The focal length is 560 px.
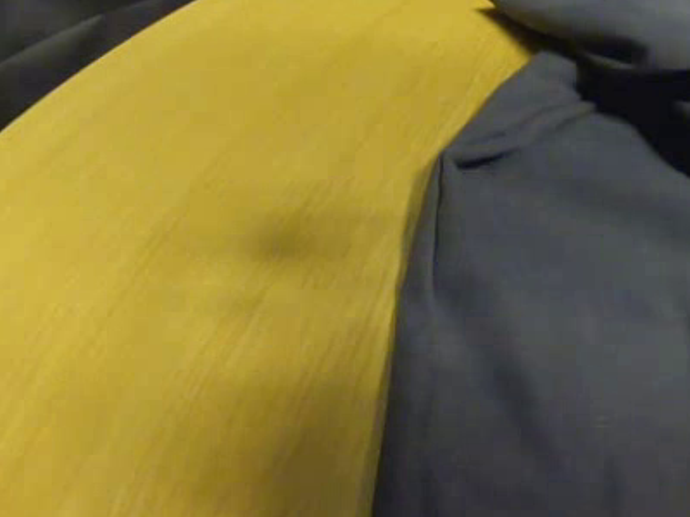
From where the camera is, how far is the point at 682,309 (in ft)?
0.615

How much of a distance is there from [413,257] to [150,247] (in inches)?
4.63

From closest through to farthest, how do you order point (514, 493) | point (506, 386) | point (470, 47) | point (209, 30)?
point (514, 493) < point (506, 386) < point (470, 47) < point (209, 30)

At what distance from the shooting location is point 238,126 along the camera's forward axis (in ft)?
0.995

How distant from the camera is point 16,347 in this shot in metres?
0.211

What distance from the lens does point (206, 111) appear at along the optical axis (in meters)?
0.321

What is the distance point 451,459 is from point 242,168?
18.9 centimetres

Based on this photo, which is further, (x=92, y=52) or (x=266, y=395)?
(x=92, y=52)

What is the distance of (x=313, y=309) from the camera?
0.684ft

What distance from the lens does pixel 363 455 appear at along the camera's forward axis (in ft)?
0.541

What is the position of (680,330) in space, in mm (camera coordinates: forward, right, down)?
(181, 127, 29)

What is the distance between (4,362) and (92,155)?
0.152 meters

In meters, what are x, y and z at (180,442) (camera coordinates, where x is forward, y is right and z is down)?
(0.175, -0.059, 0.068)

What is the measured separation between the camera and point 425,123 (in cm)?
28.9

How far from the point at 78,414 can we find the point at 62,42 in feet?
2.065

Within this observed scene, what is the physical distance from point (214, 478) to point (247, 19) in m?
0.410

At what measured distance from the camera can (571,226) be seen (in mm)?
225

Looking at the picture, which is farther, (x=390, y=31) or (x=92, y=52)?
(x=92, y=52)

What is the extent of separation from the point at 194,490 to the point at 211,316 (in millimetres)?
76

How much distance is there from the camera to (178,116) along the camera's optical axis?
321 mm

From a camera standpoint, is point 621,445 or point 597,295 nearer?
point 621,445

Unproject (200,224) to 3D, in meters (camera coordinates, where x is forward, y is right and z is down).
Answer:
(0.248, -0.066, -0.018)

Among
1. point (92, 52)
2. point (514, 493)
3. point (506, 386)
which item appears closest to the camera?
point (514, 493)
